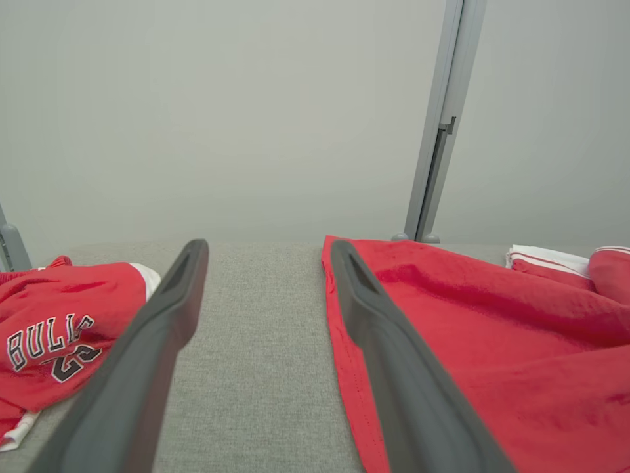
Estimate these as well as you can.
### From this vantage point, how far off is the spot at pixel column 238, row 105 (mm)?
619 millimeters

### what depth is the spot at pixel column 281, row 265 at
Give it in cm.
38.7 centimeters

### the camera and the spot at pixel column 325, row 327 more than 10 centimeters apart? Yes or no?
yes

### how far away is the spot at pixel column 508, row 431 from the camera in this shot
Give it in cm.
21.4 centimeters

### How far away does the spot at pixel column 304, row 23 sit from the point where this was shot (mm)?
566 millimeters

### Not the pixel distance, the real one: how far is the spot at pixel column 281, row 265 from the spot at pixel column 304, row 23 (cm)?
45.7 centimeters

